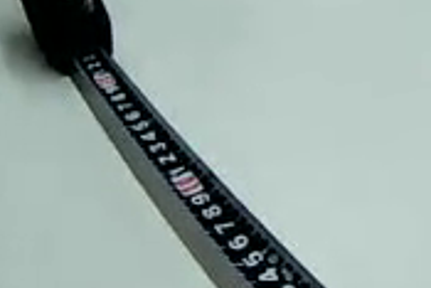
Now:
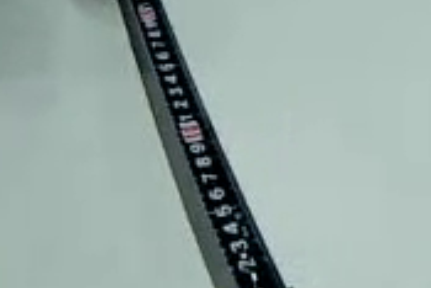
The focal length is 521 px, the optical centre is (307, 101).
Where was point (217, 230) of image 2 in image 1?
[253, 281]
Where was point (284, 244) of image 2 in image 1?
[336, 277]
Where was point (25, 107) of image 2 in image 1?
out of view
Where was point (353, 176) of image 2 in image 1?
[387, 179]
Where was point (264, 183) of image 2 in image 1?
[289, 216]
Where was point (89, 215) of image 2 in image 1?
out of view
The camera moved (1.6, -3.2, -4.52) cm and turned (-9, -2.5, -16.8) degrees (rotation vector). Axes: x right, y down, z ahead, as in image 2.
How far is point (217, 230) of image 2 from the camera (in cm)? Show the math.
Match in image 1: (253, 281)
Lens distortion: too large to triangulate
Depth ≈ 23.9 cm
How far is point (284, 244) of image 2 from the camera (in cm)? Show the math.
Match in image 1: (336, 277)
Lens distortion: too large to triangulate
Depth ≈ 25.7 cm
